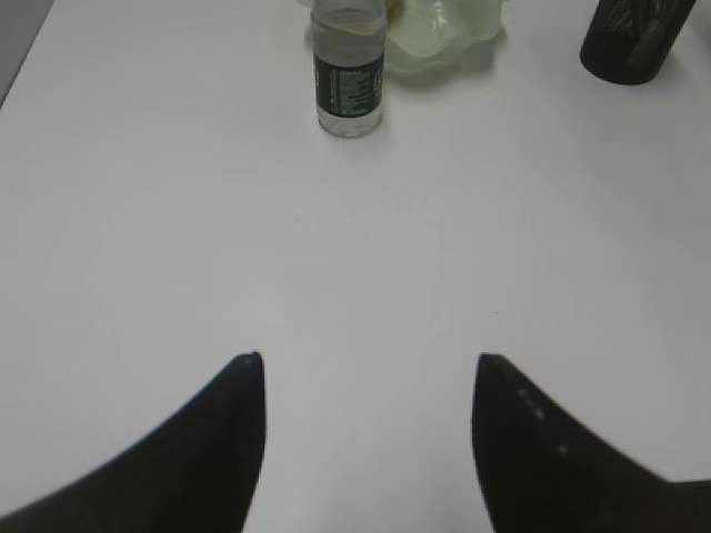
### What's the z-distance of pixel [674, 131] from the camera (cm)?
50.0 centimeters

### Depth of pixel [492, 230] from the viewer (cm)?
43.1 centimeters

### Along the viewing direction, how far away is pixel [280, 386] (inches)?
13.9 inches

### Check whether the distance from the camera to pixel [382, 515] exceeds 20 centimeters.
Yes

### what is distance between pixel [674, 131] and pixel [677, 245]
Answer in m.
0.135 meters

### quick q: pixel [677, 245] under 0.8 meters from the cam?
Yes

